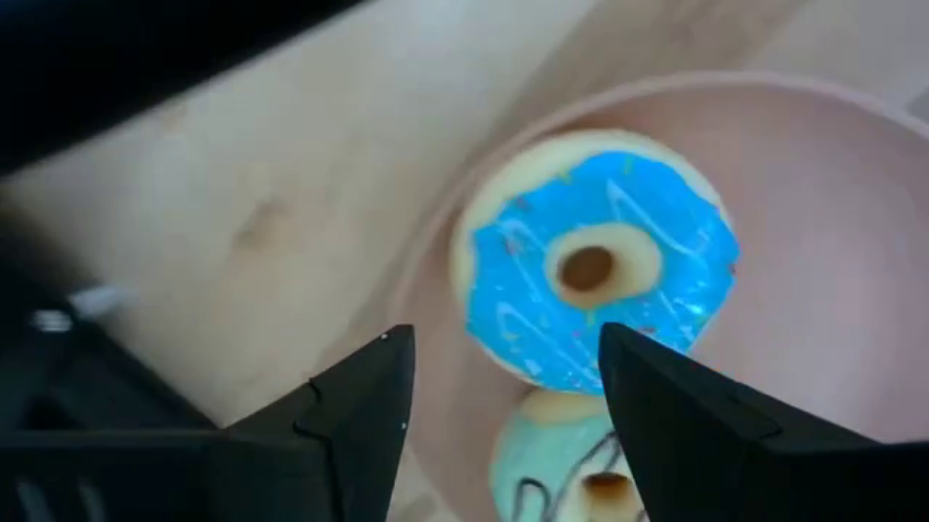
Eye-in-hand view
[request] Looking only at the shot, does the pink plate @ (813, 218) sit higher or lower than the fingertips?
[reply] The pink plate @ (813, 218) is higher in the shot.
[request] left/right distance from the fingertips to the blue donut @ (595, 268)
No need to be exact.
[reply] Estimate: 1 inch to the right.
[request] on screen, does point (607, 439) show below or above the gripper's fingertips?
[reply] Point (607, 439) appears below the gripper's fingertips in the camera image.
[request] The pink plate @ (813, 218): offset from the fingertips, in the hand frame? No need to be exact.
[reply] 4 inches to the right, 1 inch up and 2 inches forward, gripper frame.
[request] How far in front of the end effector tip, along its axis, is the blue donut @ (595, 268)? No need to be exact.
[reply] Around 1 inch forward.
